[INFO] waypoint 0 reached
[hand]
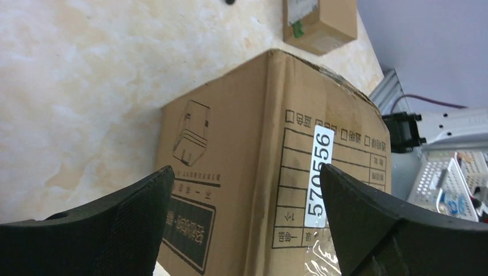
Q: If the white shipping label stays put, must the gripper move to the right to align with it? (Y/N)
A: Y
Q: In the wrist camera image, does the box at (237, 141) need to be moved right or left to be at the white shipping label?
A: right
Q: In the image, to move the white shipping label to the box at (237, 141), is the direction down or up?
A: up
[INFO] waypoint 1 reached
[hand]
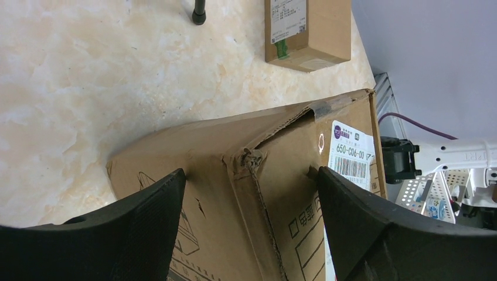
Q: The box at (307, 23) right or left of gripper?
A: right
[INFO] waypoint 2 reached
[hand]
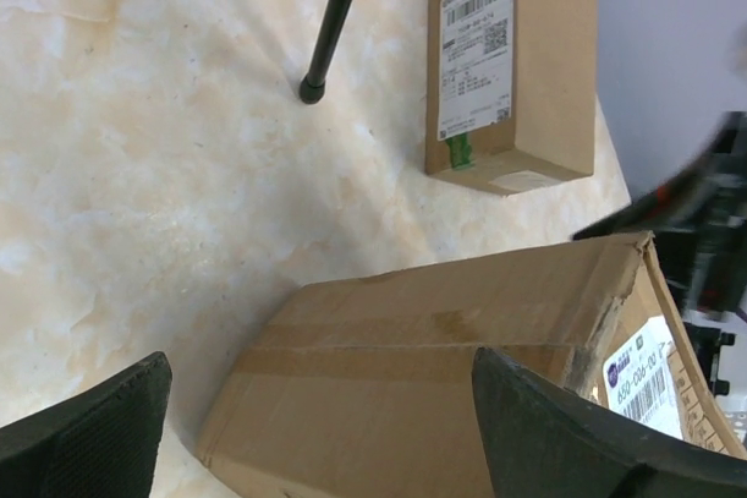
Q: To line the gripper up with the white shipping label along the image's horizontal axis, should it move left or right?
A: right
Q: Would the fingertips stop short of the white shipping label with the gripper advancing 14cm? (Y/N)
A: Y
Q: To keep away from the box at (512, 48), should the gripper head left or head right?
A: left
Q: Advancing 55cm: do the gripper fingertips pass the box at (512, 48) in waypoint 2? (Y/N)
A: Y
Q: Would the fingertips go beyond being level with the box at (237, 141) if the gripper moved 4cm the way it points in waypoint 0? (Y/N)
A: Y
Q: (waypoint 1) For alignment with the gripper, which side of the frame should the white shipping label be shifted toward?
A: left
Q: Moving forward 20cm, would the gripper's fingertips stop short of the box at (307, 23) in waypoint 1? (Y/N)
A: Y
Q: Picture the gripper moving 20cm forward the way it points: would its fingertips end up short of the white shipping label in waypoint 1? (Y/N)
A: Y
